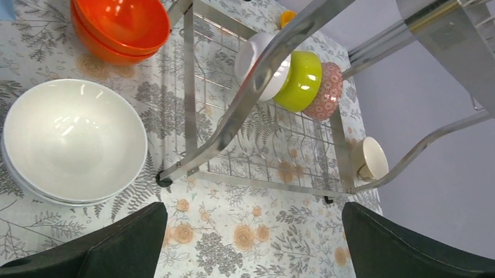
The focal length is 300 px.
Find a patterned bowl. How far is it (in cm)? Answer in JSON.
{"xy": [322, 107], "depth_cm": 56.1}
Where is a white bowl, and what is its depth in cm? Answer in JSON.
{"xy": [76, 142], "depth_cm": 32.0}
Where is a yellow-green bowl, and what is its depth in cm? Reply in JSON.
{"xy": [297, 94], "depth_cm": 51.4}
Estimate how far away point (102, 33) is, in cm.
33.4
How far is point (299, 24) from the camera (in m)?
0.24
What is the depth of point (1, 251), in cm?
28.5
